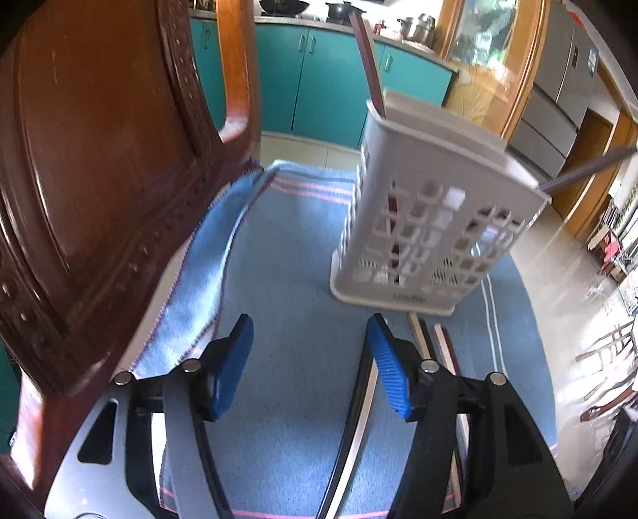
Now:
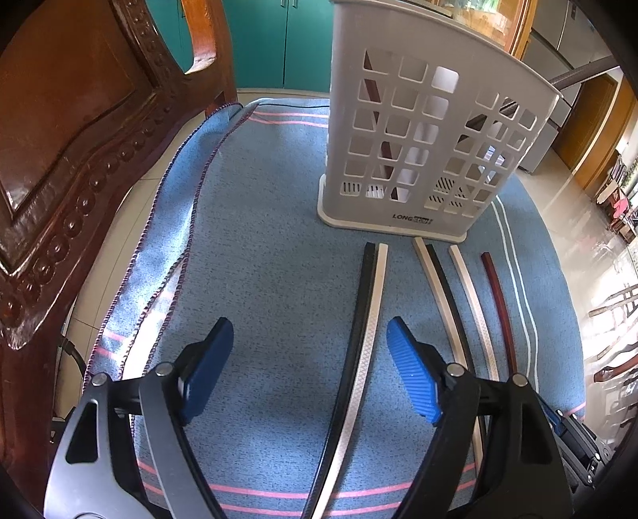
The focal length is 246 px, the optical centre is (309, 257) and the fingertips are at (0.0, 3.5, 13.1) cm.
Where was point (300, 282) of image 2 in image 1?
[312, 349]
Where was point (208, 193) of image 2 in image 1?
[236, 262]
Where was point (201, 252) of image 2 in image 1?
[229, 318]
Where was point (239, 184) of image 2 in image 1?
[262, 256]
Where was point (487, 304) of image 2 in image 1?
[467, 367]
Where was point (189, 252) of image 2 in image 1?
[220, 317]
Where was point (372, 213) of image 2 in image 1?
[376, 292]
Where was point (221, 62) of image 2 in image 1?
[251, 127]
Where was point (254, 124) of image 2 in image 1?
[275, 193]
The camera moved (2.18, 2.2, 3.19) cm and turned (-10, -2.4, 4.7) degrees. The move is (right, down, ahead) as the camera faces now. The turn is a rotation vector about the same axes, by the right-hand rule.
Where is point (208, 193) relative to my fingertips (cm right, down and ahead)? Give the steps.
Same point in image 1: (236, 262)
Lens distortion: too large to triangulate
Depth by eye ≈ 17.6 cm
Right of the camera ≈ -7.8 cm
Down from the camera ≈ -5.0 cm
Offset = (right, down, depth) − fingertips = (-7.8, -5.0, 17.6) − (0.0, 3.5, 13.1) = (-7.8, -8.5, 4.5) cm
If I closed now, would that point be between the fingertips? no
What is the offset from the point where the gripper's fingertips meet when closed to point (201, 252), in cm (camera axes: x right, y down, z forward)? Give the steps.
Same point in image 1: (229, 318)
Lens distortion: small
With the camera's turn undone = (229, 318) rotated by (10, 2.4, -4.7) degrees = (246, 279)
Disparity in x = 246 − 201 = 45 px
Pixels from centre = 246 − 309 = -63 px
Depth = (focal length × move right − pixels from centre × move ahead) / disparity = (246 × 2.18 − (-63) × 3.19) / 45 = (536.28 − (-200.97)) / 45 = 737.25 / 45 = 16.4 cm
Right of the camera ≈ -7.7 cm
Down from the camera ≈ -0.3 cm
Offset = (right, down, depth) − fingertips = (-7.7, -0.3, 16.4) − (0.0, 3.5, 13.1) = (-7.7, -3.8, 3.3) cm
If I closed now, would that point be between the fingertips? no
